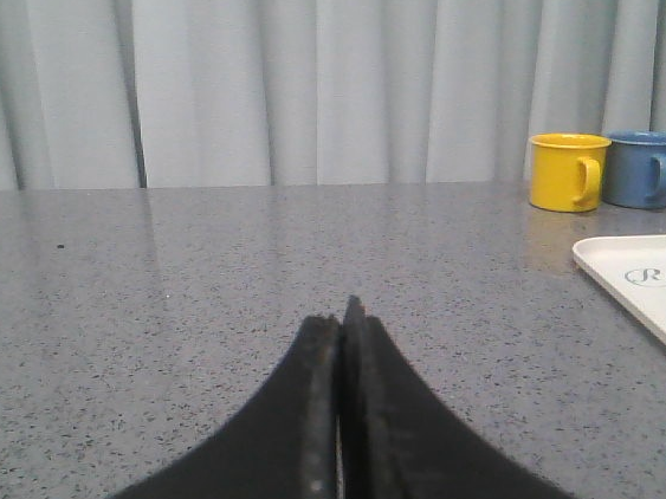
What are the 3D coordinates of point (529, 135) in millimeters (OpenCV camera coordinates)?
(240, -140, 702)

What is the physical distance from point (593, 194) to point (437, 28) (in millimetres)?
256

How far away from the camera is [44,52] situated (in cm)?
64.3

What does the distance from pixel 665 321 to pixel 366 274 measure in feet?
0.639

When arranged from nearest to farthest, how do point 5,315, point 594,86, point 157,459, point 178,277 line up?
point 157,459
point 5,315
point 178,277
point 594,86

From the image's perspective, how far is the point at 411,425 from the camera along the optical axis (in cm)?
7.4

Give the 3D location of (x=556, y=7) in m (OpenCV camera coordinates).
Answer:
(0.250, -0.270, 0.638)

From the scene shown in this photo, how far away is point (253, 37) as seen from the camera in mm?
642

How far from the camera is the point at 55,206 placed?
64.2 cm

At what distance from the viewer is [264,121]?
0.678 m

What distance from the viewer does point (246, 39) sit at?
640 mm

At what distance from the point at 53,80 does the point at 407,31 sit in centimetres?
40.3

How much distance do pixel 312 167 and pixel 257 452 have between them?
647 millimetres

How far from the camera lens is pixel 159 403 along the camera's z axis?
287 millimetres

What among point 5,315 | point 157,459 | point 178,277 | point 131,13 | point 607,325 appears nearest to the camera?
point 157,459

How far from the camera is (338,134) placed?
681mm

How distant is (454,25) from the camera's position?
64.5cm

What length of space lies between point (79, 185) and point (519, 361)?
0.574 meters

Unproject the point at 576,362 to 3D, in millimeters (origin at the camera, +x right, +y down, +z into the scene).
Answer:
(130, 60, 310)

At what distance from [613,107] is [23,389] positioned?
2.206ft

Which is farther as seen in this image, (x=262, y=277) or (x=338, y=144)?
(x=338, y=144)

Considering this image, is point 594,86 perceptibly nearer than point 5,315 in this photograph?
No

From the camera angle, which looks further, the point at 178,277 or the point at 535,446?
the point at 178,277
